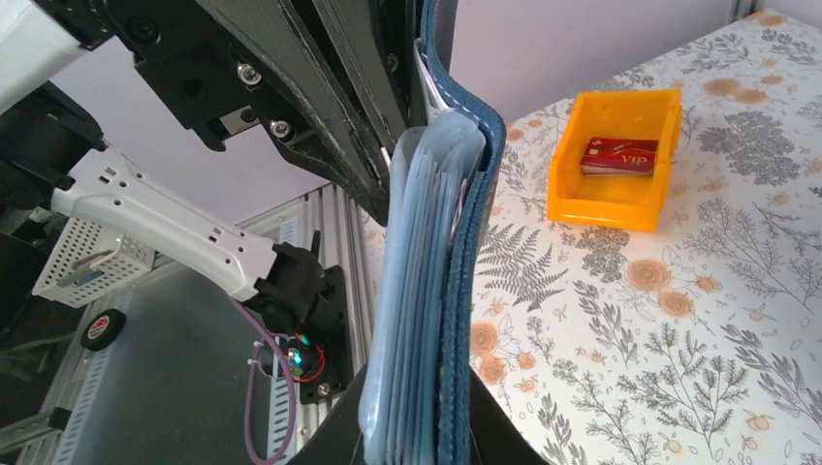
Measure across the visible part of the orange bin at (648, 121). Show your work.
Actual size ≈ 12.2 cm
Opposite edges: (558, 148), (671, 161)
Size in the image = √((671 - 558)² + (161 - 148)²) = 114 px
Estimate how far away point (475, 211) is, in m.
0.074
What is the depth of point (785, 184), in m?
0.455
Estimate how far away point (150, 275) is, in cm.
81.9
